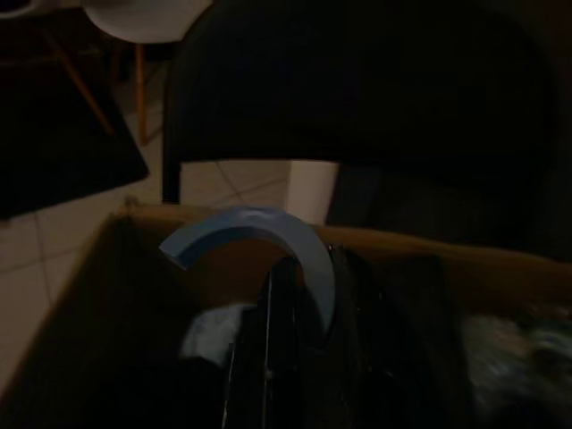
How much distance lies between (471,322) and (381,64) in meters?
0.26

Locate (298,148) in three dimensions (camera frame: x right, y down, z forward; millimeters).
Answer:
(15, -72, 427)

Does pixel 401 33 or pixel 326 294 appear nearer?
pixel 326 294

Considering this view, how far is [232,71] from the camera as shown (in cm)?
38.1

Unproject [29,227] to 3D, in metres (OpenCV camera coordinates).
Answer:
(-0.715, 0.048, 1.003)

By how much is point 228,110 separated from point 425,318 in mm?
286

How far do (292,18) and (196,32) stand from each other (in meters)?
0.10

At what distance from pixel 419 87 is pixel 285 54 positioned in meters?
0.15

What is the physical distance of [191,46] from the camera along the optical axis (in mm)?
371

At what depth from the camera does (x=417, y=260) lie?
314mm

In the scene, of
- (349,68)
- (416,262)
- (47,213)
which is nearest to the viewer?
(416,262)

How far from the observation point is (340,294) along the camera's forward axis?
8.1 cm

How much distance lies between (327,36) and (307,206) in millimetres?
440

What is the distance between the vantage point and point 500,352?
0.883 ft

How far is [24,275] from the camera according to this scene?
2.984ft

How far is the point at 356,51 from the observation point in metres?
0.38

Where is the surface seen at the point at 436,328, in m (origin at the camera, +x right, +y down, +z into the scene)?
(0.110, 0.087, 0.264)

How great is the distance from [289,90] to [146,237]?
213 millimetres

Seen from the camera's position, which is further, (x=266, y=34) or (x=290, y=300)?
(x=266, y=34)

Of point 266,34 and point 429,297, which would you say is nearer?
point 429,297

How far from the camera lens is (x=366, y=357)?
0.211 ft

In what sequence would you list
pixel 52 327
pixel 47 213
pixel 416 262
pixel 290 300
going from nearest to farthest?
pixel 290 300, pixel 52 327, pixel 416 262, pixel 47 213

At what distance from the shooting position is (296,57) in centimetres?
37.8
